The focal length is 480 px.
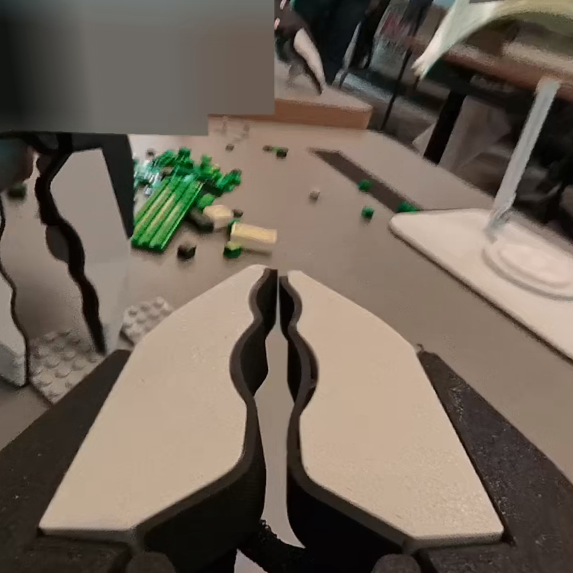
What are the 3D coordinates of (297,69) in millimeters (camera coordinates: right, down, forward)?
(15, -341, 771)

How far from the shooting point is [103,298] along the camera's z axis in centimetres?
21.1

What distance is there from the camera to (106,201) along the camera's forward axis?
210 millimetres

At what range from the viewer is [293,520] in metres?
0.074

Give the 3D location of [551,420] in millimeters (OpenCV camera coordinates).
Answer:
(146, 75, 264)

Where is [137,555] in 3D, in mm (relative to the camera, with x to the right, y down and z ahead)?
(-19, 34, 59)

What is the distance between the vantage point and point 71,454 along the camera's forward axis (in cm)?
7.2

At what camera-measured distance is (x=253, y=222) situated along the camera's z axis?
38.9 cm

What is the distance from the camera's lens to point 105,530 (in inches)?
2.41

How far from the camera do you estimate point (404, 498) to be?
0.067 m

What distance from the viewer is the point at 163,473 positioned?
69 millimetres

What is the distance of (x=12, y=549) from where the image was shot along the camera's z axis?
0.059 m
